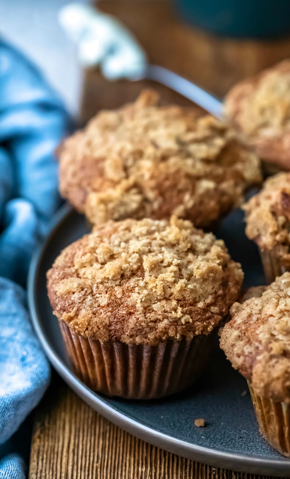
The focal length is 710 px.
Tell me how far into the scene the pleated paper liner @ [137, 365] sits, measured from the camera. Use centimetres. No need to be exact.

27

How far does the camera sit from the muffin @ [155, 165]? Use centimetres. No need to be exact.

32

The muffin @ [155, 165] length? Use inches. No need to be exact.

4

